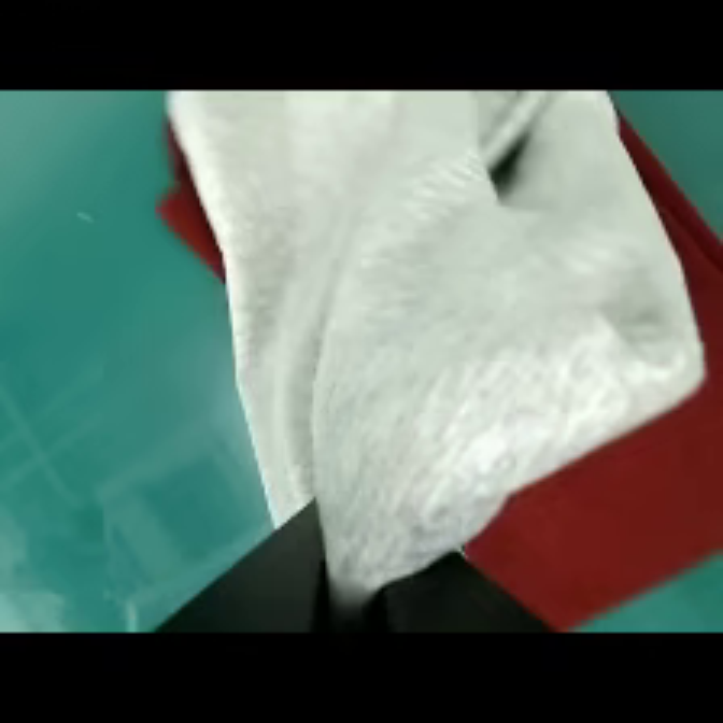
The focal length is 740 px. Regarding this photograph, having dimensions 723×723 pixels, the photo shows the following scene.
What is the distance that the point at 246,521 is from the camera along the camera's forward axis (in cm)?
47.5

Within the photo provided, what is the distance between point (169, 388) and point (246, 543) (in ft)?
0.367

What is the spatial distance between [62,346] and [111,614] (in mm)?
192

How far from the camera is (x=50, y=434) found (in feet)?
1.684

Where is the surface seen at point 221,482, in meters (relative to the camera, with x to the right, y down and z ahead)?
(-0.060, 0.052, 0.477)

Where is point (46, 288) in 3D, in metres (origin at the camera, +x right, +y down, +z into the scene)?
(-0.177, -0.075, 0.490)

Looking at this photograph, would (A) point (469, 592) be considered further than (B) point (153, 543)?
No

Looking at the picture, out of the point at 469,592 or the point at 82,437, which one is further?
the point at 82,437

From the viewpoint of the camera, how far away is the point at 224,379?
0.463 m

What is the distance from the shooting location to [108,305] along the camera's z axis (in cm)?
47.8

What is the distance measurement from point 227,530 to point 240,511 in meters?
0.017

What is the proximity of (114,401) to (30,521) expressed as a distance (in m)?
0.121

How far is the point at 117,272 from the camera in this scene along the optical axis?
1.547ft

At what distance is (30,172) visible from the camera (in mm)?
483

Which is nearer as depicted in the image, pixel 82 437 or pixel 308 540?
pixel 308 540

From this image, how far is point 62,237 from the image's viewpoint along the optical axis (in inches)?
18.86

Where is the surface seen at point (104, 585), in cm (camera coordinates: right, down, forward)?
(-14.8, 13.0, 52.5)

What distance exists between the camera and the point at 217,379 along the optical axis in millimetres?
465

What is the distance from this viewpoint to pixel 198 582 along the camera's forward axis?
1.623 ft

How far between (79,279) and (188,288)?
0.259 ft

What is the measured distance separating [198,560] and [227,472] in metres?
0.066
